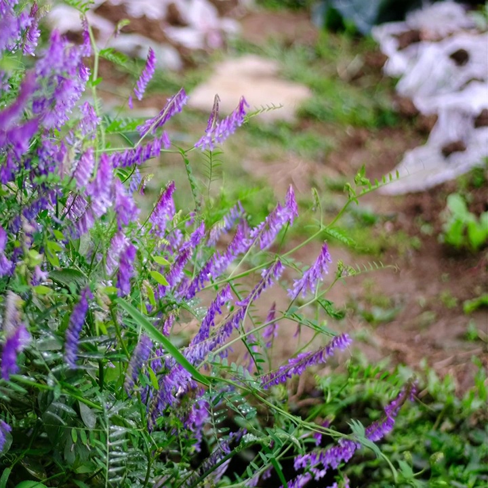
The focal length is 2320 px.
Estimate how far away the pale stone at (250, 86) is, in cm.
501.6
